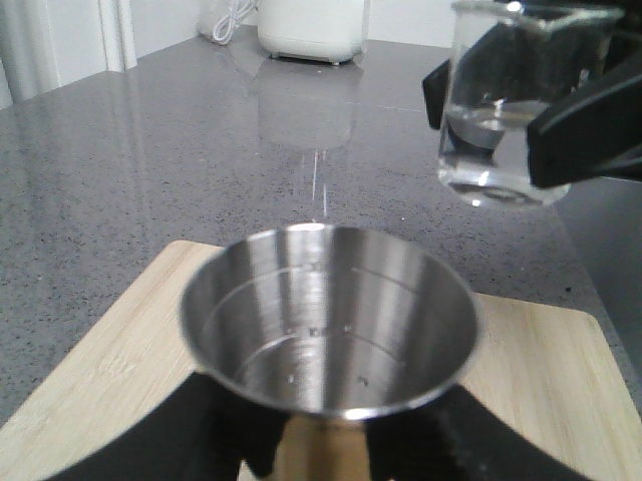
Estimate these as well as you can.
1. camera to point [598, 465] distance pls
The camera is 21.3 centimetres from point [598, 465].
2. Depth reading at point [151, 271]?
About 30.9 centimetres from the camera.
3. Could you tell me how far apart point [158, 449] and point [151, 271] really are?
25.7 centimetres or so.
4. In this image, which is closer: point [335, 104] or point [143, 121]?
Pretty sure it's point [143, 121].
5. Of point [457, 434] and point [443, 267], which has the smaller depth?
That's point [457, 434].
